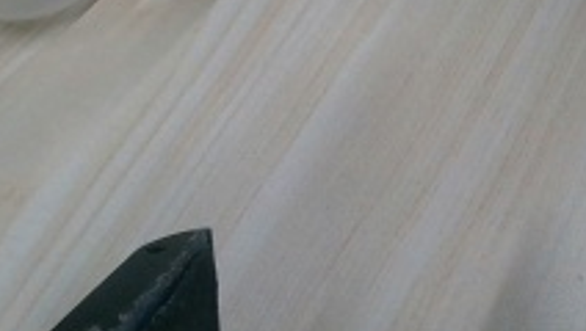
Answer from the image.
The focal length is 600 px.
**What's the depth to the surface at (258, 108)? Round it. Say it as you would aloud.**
sixteen centimetres

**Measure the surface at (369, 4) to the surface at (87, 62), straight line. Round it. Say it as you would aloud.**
eight centimetres

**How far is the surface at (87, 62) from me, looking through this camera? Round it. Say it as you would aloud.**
eighteen centimetres

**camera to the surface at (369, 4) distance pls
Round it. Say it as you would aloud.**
eighteen centimetres

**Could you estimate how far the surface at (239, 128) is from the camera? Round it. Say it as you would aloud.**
sixteen centimetres

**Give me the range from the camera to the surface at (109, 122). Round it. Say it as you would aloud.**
sixteen centimetres

